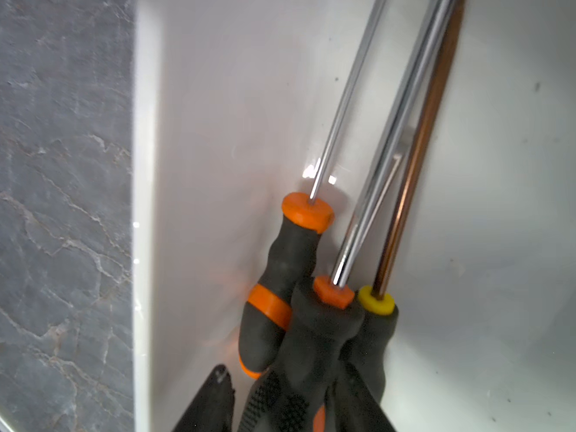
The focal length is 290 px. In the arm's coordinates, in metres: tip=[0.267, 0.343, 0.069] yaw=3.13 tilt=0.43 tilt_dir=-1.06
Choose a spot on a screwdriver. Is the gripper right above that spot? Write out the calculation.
Screwdriver: at (309, 213)
Spot straight below the gripper: (304, 319)
Gap right in the image ~ 0.006 m
Gap up in the image ~ 0.051 m
Image right, in the arm's axes = (cos(yaw), sin(yaw)) = (cos(3.13), sin(3.13)) = (-1.000, 0.012)
Image up, in the arm's axes = (-sin(yaw), cos(yaw)) = (-0.012, -1.000)
Move = gap right * image right + gap up * image up = 0.006 * (-1.000, 0.012) + 0.051 * (-0.012, -1.000) = (-0.007, -0.051) m
Goal = tip + move = (0.267, 0.343) + (-0.007, -0.051) = (0.260, 0.292) m
Length of the move = sqrt((-0.007)**2 + (-0.051)**2) = 0.051 m
Lined up (within 0.02 m)? 0.051 >= 0.02, so no
